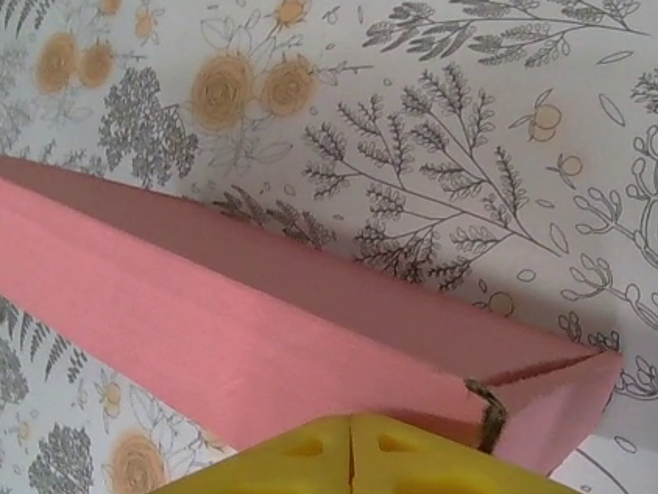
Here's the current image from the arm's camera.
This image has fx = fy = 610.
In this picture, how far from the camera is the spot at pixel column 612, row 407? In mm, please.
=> 198 mm.
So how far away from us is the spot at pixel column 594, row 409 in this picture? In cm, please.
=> 17.7 cm.
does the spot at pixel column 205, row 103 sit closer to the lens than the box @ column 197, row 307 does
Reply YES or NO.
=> NO.
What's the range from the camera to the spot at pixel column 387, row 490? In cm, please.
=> 7.0 cm.
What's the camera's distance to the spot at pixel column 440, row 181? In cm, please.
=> 23.6 cm.
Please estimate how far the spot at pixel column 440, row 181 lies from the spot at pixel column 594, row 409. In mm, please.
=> 99 mm.
